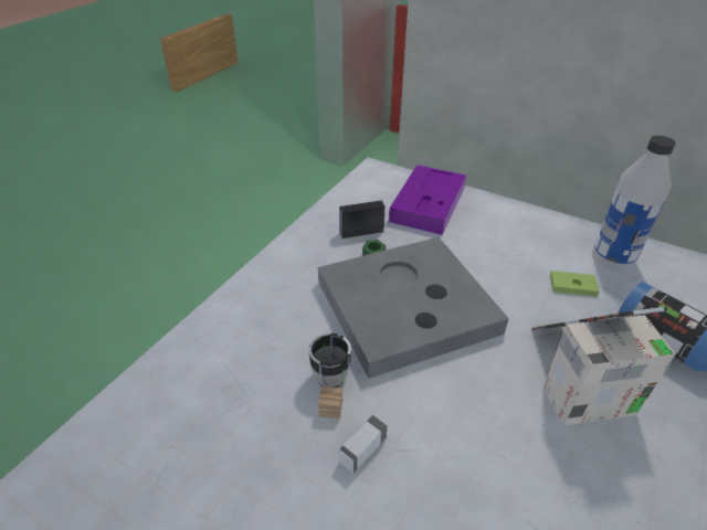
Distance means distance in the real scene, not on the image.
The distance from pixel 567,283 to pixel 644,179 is 17 cm.
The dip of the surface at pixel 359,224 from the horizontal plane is 90°.
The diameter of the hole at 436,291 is 3 cm.
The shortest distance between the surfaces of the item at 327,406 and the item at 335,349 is 1 cm.
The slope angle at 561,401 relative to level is 90°.
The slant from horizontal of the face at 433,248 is 0°.
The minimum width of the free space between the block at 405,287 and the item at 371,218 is 8 cm.
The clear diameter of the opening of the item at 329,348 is 4 cm.
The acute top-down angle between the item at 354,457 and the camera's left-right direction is 49°.
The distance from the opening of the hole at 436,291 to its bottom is 2 cm.
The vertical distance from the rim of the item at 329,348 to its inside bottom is 5 cm.
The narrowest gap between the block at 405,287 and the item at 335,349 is 2 cm.
